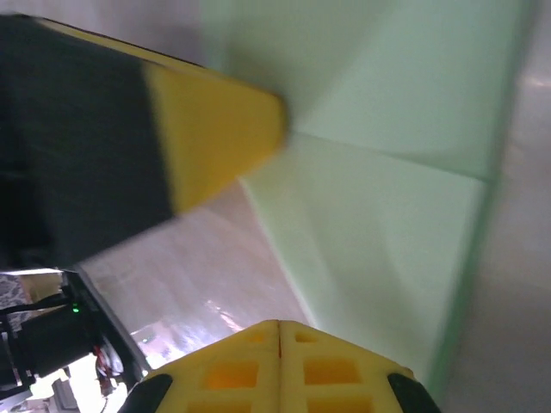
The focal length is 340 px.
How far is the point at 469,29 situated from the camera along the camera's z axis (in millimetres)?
62

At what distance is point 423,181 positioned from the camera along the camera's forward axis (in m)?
0.076

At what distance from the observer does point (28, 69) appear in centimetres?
6.8

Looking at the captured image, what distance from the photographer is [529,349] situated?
6.9cm

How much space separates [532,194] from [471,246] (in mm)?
16

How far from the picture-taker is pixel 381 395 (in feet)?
0.187

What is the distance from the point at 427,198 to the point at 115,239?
0.076m

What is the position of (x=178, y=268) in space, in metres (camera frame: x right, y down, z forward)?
(-0.053, 0.032, 0.185)

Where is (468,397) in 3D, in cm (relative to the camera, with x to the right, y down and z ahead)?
(4.7, 4.6, 8.2)

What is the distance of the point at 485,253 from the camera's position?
7.1cm

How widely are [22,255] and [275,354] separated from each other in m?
0.073

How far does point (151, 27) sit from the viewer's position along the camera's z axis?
0.141 meters

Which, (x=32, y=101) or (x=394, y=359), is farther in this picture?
(x=394, y=359)

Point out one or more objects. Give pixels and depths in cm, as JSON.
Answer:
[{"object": "paper", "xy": [388, 224], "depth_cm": 8.5}]

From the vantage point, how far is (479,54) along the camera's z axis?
0.062 meters

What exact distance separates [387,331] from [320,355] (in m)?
0.032
